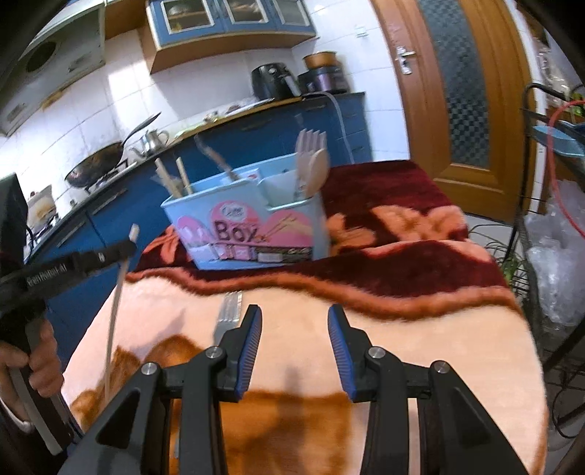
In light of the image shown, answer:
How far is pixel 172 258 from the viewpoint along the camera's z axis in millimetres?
363

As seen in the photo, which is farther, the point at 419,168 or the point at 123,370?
the point at 419,168

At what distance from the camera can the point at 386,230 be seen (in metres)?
0.26

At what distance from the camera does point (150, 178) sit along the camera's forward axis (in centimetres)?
63.1

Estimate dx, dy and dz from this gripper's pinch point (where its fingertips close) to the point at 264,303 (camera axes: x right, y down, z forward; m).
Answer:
(-0.029, 0.012, 0.083)

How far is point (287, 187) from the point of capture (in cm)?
25.9

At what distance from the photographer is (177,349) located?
0.19m

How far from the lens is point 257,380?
0.15 meters

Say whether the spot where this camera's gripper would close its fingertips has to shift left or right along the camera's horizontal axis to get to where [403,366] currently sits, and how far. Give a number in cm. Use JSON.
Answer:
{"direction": "right", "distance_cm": 4.2}

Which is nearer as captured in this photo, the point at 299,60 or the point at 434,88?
the point at 434,88

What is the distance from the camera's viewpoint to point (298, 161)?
186mm

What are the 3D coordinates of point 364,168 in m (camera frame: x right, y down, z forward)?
(0.152, -0.181, 0.435)

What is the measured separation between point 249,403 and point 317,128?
120.0cm

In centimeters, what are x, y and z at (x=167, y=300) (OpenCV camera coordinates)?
(-16.5, 6.1, 25.8)

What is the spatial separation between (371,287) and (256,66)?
5.454ft

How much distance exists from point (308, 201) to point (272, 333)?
125mm

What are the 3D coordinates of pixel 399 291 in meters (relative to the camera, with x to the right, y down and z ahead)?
(0.092, 0.033, 0.177)

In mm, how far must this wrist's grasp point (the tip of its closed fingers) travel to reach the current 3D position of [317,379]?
55

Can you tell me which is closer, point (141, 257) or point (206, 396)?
point (206, 396)

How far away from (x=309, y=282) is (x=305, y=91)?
1.44 meters

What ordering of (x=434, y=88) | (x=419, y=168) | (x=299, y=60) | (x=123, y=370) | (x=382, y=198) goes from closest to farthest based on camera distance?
(x=123, y=370), (x=382, y=198), (x=419, y=168), (x=434, y=88), (x=299, y=60)

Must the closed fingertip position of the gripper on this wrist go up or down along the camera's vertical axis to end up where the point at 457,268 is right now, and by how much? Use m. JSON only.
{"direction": "up", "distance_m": 0.022}

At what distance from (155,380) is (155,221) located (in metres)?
0.79

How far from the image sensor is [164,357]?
186 mm

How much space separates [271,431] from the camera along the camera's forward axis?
11.3cm

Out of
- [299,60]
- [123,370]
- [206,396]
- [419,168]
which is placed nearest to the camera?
[206,396]

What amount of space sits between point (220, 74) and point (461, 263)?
155.6cm
